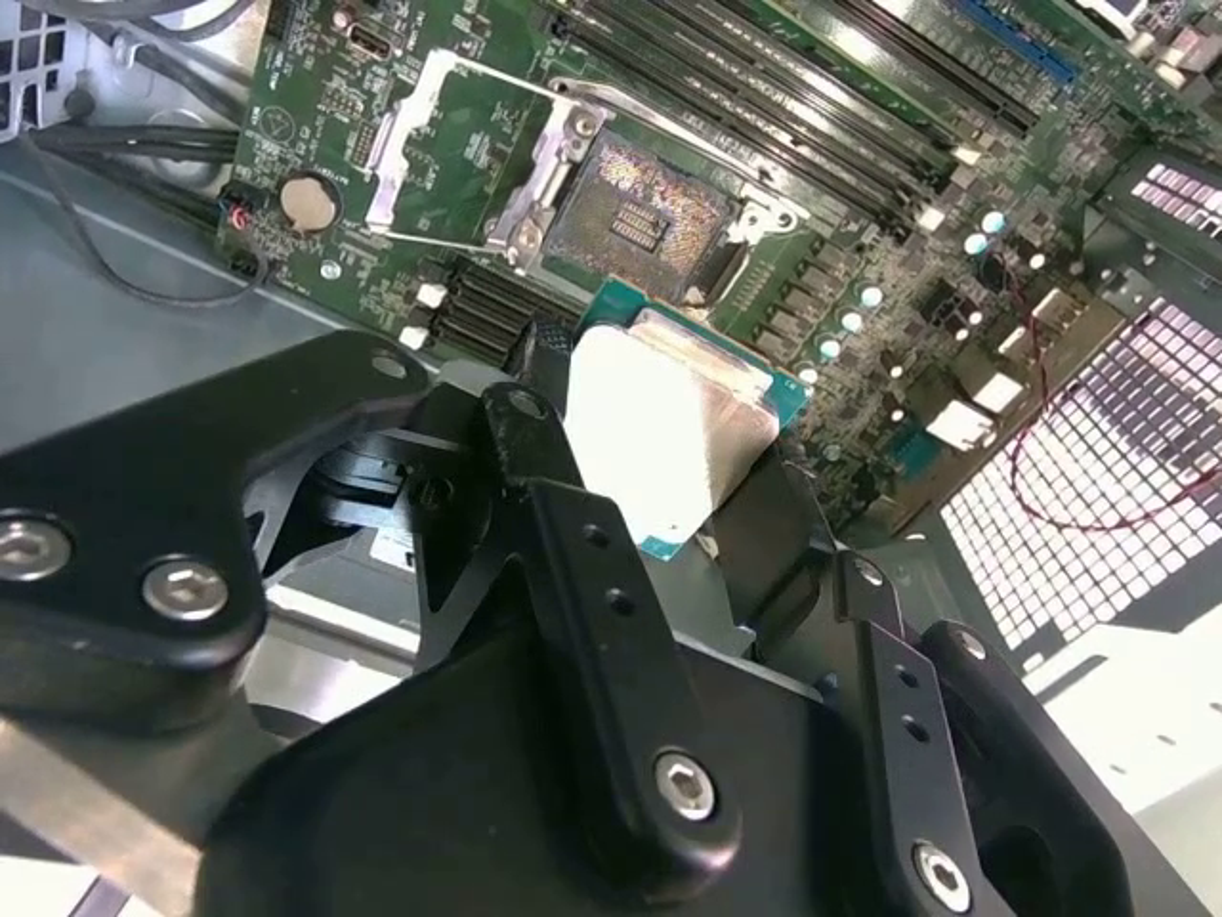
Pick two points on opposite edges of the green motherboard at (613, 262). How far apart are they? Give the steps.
Real size ≈ 31.1 cm
Opposite edges: (275, 262), (1079, 262)
Size in pixels = 1079 − 275 = 804 px
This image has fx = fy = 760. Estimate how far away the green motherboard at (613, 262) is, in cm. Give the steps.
Distance from the camera = focal length × real size ÷ size in pixels = 760 × 31.1 ÷ 804 = 29.4 cm
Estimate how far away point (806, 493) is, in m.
0.14
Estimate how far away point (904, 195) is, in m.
0.27
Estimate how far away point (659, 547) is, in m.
0.16
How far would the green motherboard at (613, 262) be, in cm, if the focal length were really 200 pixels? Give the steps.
Distance from the camera = focal length × real size ÷ size in pixels = 200 × 31.1 ÷ 804 = 7.7 cm
